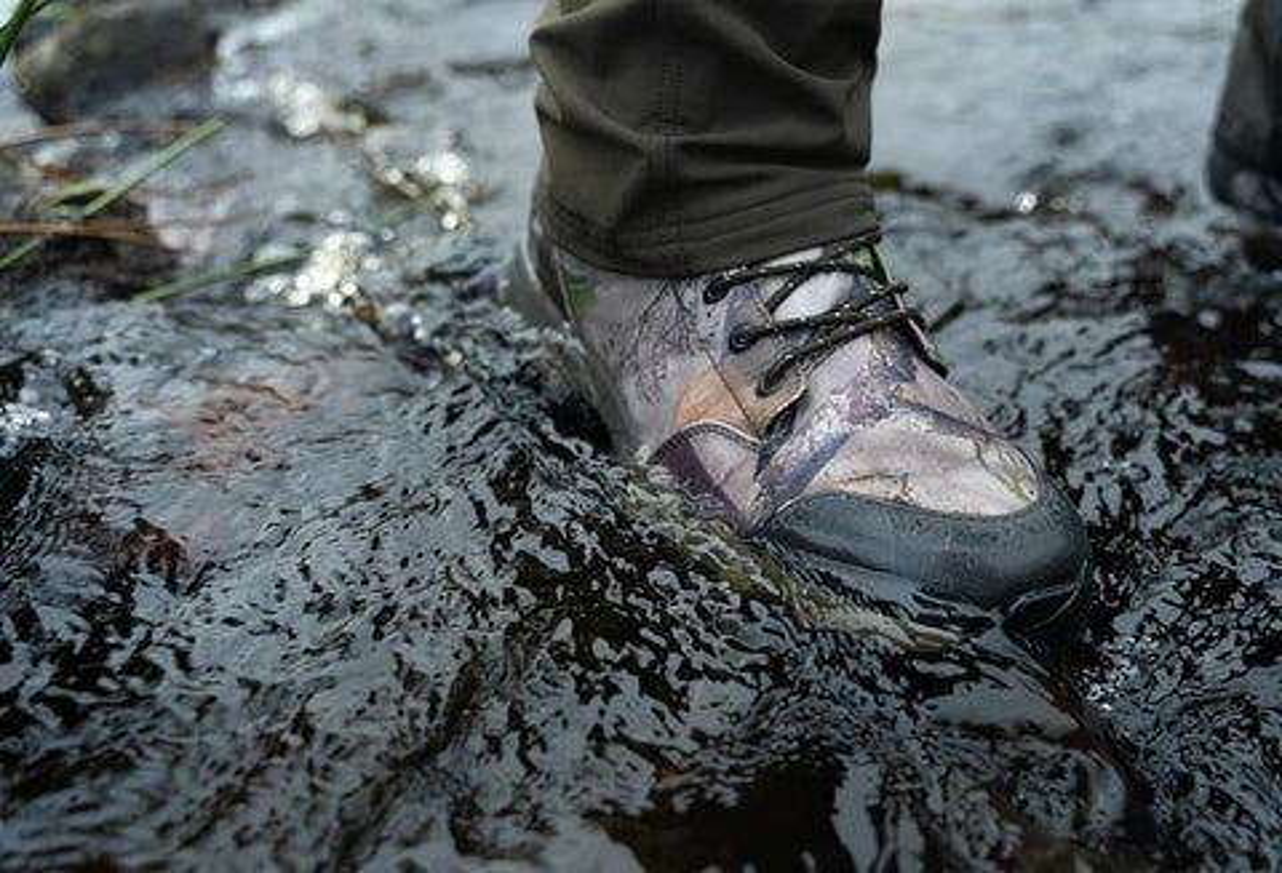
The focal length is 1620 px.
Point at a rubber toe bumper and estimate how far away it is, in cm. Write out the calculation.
Pixel: (949, 545)
Edge pixels: (767, 521), (1088, 567)
Size in pixels = sqrt((1088 - 767)^2 + (567 - 521)^2) = 324 px
True size ≈ 12.0 cm
Distance from the camera = focal length * true size / size in pixels = 1620 * 12.0 / 324 = 60.0 cm
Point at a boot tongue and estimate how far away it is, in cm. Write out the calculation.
Pixel: (823, 286)
Edge pixels: (767, 295), (874, 268)
Size in pixels = sqrt((874 - 767)^2 + (295 - 268)^2) = 110 px
True size ≈ 4.7 cm
Distance from the camera = focal length * true size / size in pixels = 1620 * 4.7 / 110 = 69.2 cm
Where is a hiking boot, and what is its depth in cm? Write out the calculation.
Pixel: (813, 420)
Edge pixels: (519, 254), (1085, 580)
Size in pixels = sqrt((1085 - 519)^2 + (580 - 254)^2) = 653 px
True size ≈ 26.6 cm
Distance from the camera = focal length * true size / size in pixels = 1620 * 26.6 / 653 = 66.0 cm
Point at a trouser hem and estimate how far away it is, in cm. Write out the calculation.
Pixel: (717, 233)
Edge pixels: (556, 244), (874, 217)
Size in pixels = sqrt((874 - 556)^2 + (244 - 217)^2) = 319 px
True size ≈ 13.8 cm
Distance from the camera = focal length * true size / size in pixels = 1620 * 13.8 / 319 = 70.1 cm
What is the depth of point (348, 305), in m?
0.86
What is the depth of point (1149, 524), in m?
0.68
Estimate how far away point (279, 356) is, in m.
0.78
